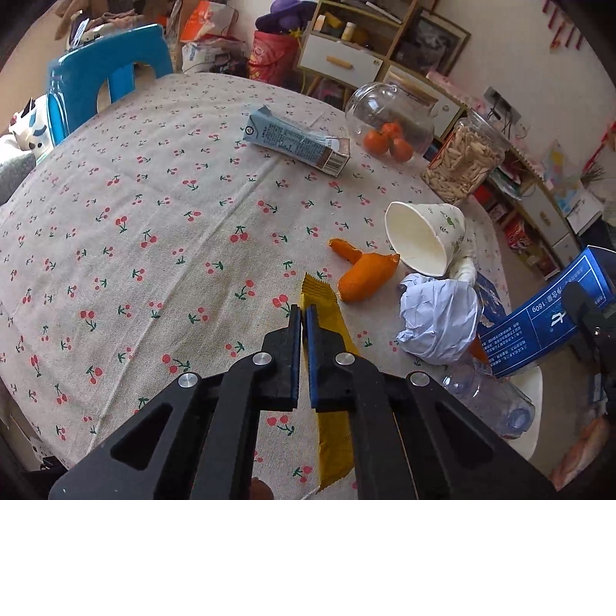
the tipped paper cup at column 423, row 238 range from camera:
8 inches.
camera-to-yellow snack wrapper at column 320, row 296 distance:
5 inches.
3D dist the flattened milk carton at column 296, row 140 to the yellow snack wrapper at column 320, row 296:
7 inches.
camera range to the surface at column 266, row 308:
7 inches.
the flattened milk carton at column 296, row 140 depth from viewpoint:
9 inches.
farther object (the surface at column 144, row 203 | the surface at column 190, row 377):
The surface at column 144, row 203.
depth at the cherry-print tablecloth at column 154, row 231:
7 inches.
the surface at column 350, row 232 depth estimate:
9 inches.
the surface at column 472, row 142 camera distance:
10 inches.
